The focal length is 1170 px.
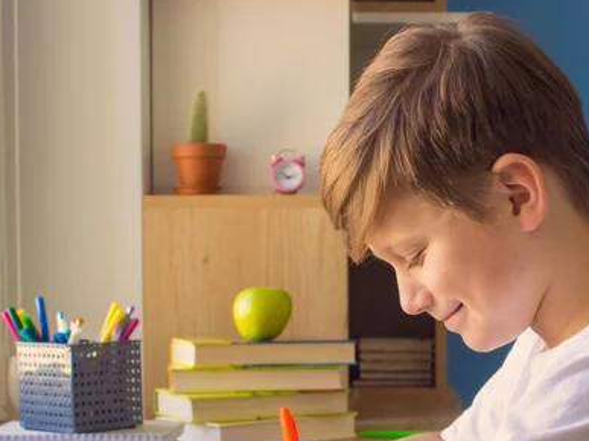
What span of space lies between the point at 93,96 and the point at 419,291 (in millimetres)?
964

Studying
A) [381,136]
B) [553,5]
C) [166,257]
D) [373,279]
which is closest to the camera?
[381,136]

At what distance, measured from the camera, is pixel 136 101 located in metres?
1.75

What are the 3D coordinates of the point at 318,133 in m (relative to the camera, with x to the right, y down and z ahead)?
(0.04, -0.13, 1.80)

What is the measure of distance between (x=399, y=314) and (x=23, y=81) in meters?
0.89

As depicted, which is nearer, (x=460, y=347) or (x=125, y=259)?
(x=125, y=259)

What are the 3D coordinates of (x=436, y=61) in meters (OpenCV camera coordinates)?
(0.11, -0.12, 0.90)

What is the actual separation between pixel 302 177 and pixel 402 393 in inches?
21.7

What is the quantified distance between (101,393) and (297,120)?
0.61m

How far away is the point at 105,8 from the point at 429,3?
0.77 metres

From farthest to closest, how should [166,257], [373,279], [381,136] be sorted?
[373,279] → [166,257] → [381,136]

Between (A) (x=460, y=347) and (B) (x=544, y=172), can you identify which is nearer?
(B) (x=544, y=172)

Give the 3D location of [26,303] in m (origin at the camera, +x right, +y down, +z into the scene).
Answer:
(-0.40, 0.12, 1.77)

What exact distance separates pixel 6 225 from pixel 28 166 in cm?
9

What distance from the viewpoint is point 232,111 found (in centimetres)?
180

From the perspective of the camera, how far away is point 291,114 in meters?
1.80

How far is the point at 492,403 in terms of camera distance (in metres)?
1.13

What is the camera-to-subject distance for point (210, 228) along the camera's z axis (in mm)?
1730

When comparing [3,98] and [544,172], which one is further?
[3,98]

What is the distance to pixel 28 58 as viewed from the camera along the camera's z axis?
1.77 m

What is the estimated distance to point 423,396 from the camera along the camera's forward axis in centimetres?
205

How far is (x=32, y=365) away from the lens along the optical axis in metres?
1.39

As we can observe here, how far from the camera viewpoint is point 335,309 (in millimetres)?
1747
